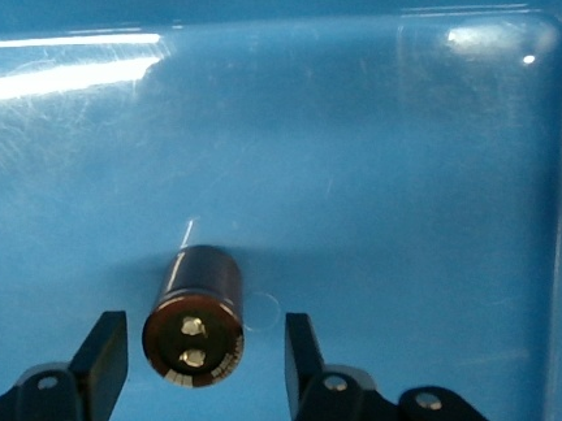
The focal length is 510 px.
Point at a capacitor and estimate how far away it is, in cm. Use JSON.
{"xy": [193, 333], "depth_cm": 13.1}
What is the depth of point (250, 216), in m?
0.19
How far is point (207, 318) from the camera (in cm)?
13.1
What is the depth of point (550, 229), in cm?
18.6
